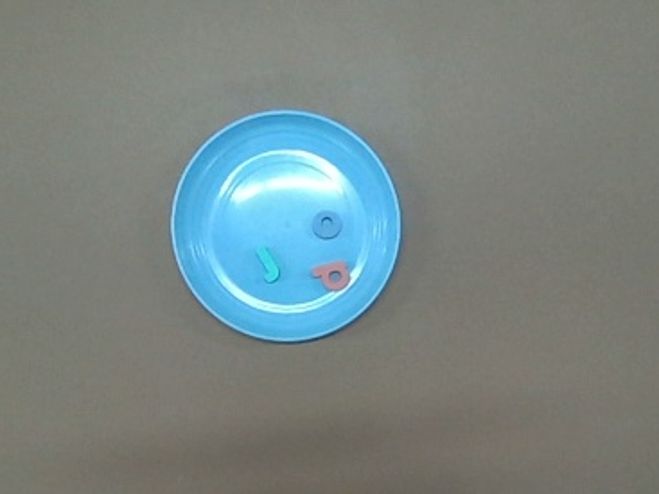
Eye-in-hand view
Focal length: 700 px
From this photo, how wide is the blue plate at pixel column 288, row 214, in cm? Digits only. 19.8
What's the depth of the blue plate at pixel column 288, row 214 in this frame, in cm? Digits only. 61.8
